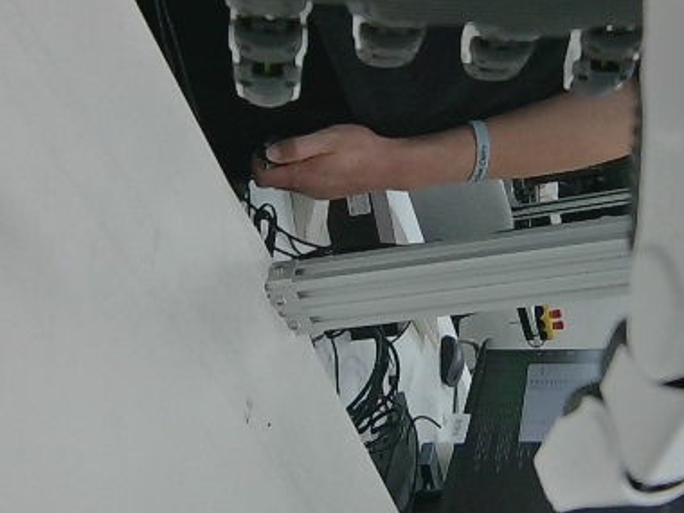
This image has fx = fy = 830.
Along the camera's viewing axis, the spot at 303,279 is 71.6 cm out.
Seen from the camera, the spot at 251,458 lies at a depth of 66.4 cm.
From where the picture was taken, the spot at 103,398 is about 49.9 cm away.
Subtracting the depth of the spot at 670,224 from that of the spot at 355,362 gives 96.4 cm.
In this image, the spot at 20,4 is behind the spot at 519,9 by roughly 38.1 cm.
